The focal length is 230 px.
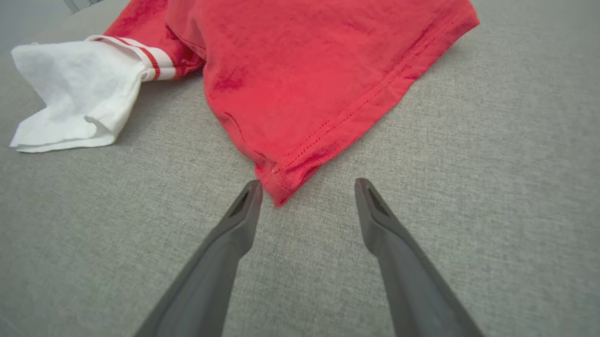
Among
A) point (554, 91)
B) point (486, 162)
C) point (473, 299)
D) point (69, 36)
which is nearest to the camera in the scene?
point (473, 299)

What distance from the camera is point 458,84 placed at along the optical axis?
15.4 cm

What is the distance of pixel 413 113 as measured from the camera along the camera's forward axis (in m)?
0.143

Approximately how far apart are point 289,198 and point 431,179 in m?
0.075

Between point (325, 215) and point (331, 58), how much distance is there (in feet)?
0.316

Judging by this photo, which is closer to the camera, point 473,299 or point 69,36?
point 473,299

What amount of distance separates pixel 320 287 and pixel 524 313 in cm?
8.2

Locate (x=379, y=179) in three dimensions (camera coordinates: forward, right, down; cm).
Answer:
(12.2, 4.2, 0.6)

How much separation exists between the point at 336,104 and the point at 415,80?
2.72 inches

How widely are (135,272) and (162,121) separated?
0.331ft

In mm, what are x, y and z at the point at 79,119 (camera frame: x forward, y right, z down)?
(178, -175, -38)

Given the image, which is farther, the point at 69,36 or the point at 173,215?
the point at 69,36

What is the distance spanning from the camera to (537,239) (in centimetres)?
9.9

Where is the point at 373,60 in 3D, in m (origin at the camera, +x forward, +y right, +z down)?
(0.148, 0.048, -0.069)

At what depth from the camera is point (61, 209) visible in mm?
143

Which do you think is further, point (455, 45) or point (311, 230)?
point (455, 45)

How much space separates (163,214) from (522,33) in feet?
1.019

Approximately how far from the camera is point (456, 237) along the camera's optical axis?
0.104m

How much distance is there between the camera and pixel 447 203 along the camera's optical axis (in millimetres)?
112

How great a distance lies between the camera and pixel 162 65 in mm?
165

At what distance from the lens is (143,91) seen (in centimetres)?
18.8

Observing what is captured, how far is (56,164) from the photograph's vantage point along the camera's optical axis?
162mm

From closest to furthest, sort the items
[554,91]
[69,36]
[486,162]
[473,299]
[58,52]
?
[473,299], [486,162], [554,91], [58,52], [69,36]
